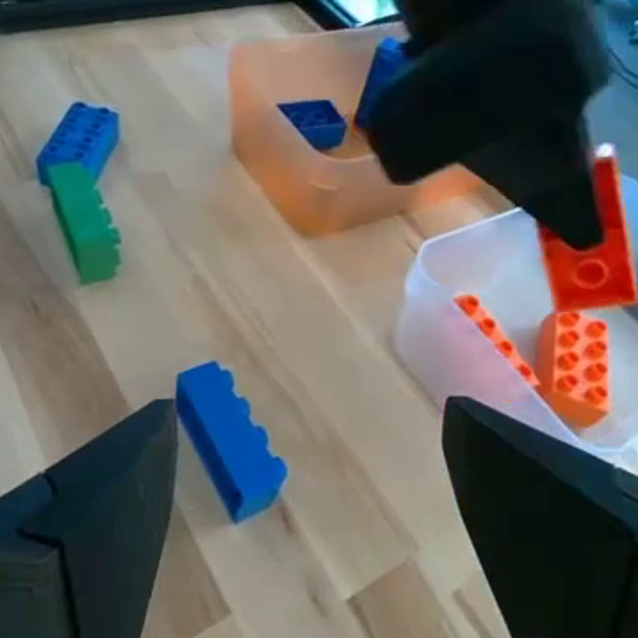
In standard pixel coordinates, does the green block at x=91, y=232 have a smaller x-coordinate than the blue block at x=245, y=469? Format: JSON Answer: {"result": "yes"}
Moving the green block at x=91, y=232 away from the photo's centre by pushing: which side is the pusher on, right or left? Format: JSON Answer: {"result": "right"}
